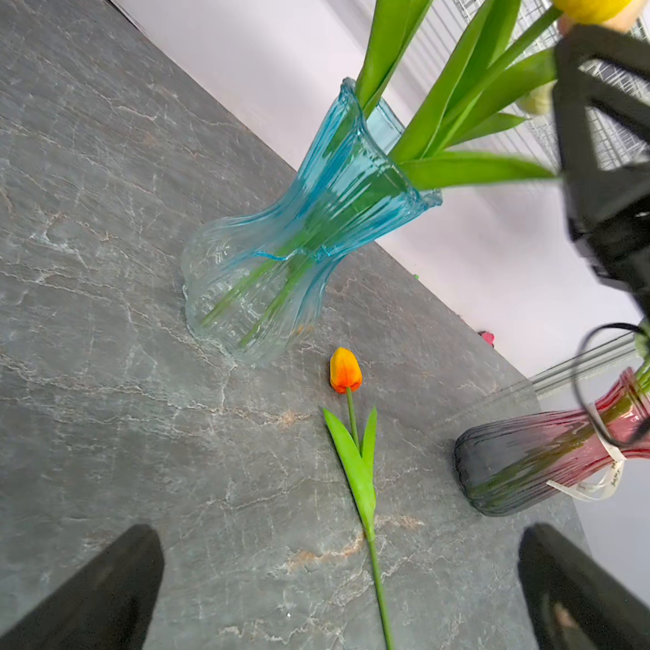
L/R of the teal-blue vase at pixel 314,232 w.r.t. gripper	left
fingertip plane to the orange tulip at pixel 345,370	25.6 cm
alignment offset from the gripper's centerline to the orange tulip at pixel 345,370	right by 1.2 cm; down by 11.5 cm
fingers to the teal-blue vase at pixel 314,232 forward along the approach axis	18.4 cm
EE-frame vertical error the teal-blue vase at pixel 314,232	up by 3.1 cm
